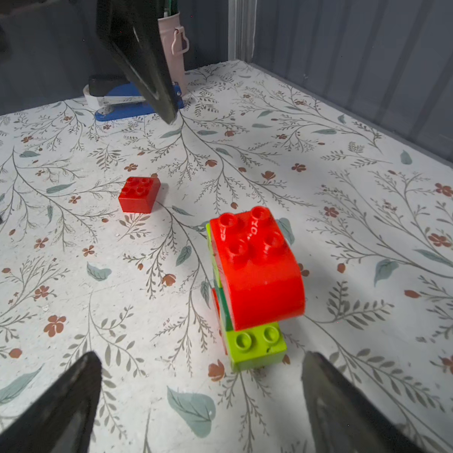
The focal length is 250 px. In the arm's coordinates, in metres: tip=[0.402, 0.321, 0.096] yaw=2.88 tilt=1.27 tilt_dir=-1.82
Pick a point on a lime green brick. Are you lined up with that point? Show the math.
Lime green brick: at (256, 346)
Where the gripper would land if lowered straight down: (209, 419)
Offset right in the picture ≈ 0.027 m
Offset up in the picture ≈ 0.025 m
Picture right, in the arm's axes = (cos(yaw), sin(yaw)) = (cos(2.88), sin(2.88)) = (-0.966, 0.259)
Picture up, in the arm's axes = (-sin(yaw), cos(yaw)) = (-0.259, -0.966)
Move = offset right * picture right + offset up * picture up = 0.027 * (-0.966, 0.259) + 0.025 * (-0.259, -0.966) = (-0.033, -0.017) m
Goal = tip + move = (0.402, 0.321) + (-0.033, -0.017) = (0.369, 0.304) m
Distance to move = sqrt((-0.033)^2 + (-0.017)^2) = 0.037 m
Lined up (within 0.02 m)? 0.037 >= 0.02, so no
